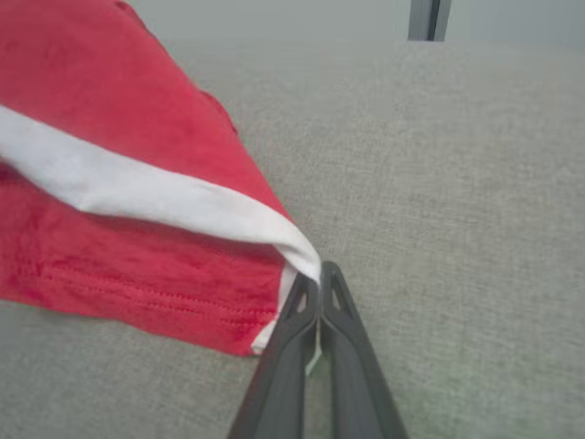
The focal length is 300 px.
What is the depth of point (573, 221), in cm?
12.4
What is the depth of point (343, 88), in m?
0.215
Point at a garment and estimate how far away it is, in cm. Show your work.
Location: (125, 226)
Opposite edges: (83, 314), (148, 32)
Apparent size = √((148 - 83)² + (314 - 32)²) = 289 px
Real size ≈ 12.5 cm
Depth = focal length × real size / apparent size = 300 × 12.5 / 289 = 13.0 cm
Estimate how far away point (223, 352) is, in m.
0.113
